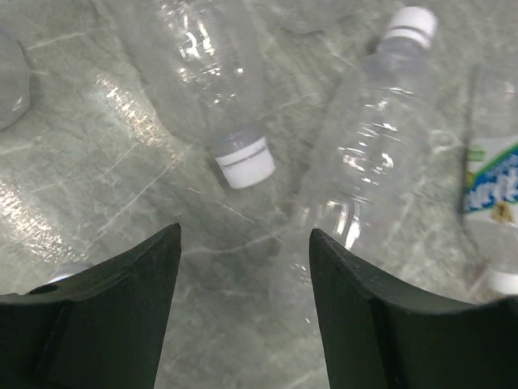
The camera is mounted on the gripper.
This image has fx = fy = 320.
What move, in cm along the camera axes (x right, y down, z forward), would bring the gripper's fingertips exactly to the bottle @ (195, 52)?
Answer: (-3.3, -10.8, 4.8)
